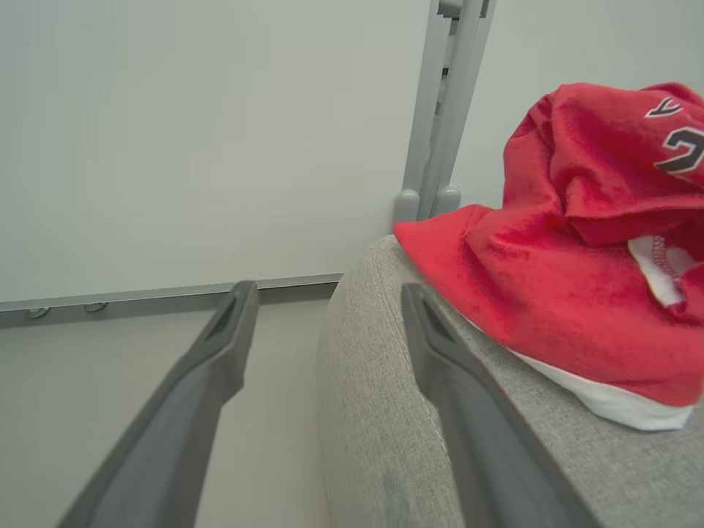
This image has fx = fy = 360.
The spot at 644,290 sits 171 mm from the camera.
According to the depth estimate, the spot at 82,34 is 356 mm from the camera.
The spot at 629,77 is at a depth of 536 mm.
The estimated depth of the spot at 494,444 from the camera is 63 mm.
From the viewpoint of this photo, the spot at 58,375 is 521 mm away.
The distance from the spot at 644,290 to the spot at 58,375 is 715 mm.
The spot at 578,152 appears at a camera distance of 189 mm.
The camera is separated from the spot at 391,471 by 186 mm.
